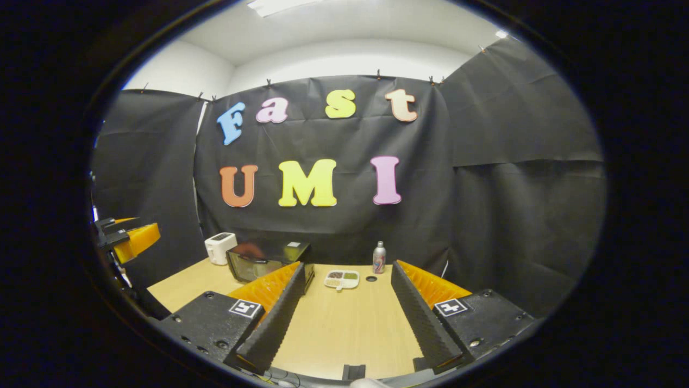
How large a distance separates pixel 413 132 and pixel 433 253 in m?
0.855

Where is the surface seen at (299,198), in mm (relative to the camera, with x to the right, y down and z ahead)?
(-265, 32, 1007)

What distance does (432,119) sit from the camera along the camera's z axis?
937 mm

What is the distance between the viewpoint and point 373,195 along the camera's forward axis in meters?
0.970

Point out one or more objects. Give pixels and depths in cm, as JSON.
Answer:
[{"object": "food tray", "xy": [342, 279], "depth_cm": 72.5}]

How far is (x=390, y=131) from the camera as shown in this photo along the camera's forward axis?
972 millimetres

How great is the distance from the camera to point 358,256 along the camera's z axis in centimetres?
98.1

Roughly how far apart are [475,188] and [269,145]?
4.085 feet

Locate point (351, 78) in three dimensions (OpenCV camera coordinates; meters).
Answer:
(0.048, -0.945, 0.988)

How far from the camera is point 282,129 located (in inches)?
39.88

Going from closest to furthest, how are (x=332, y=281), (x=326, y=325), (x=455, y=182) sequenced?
(x=326, y=325) < (x=332, y=281) < (x=455, y=182)

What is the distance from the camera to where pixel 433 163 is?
93.6 cm

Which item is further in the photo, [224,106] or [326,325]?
[224,106]

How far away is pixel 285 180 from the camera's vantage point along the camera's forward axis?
3.308ft

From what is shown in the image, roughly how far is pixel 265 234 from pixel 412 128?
3.906ft

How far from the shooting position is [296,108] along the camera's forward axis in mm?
1010

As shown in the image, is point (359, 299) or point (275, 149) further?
point (275, 149)

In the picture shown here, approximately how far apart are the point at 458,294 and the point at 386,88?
1.300 meters
